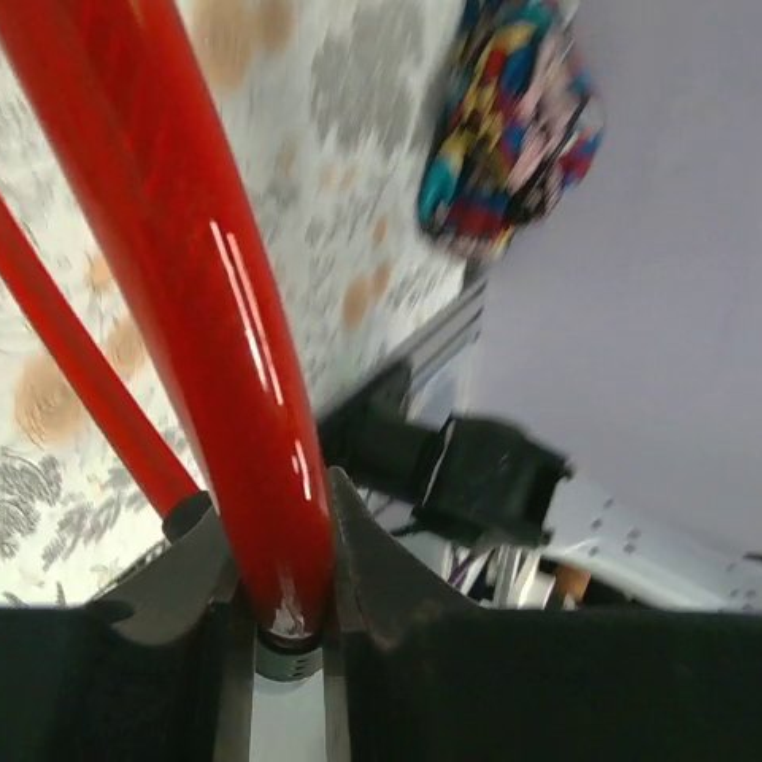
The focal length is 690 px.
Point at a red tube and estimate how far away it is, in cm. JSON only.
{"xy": [99, 51], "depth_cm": 5.4}
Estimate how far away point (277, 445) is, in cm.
7.4
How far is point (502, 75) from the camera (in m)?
0.497
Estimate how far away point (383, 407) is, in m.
0.556
